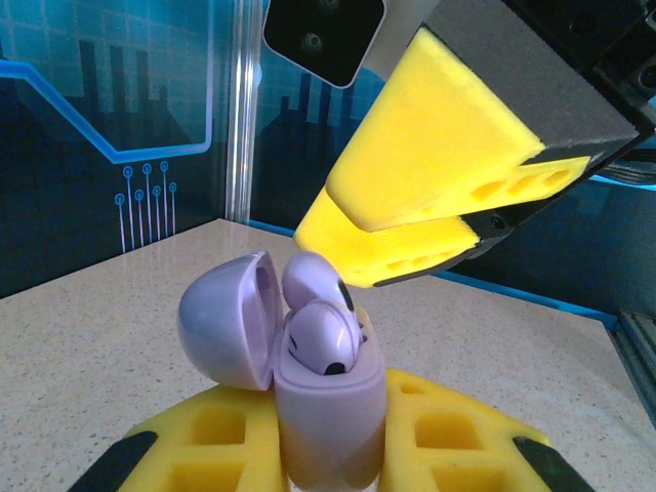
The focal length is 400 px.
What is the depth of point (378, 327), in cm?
50.9
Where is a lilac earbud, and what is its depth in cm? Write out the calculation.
Position in the image: (324, 330)
Edge pixels: (318, 299), (330, 375)
Span in the image = sqrt((330 - 318)^2 + (375 - 299)^2) = 77 px
Physical span ≈ 1.3 cm
Depth = focal length * physical span / span in the image = 400 * 1.3 / 77 = 6.8 cm
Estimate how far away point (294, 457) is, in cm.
6.8
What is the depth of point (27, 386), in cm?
34.7
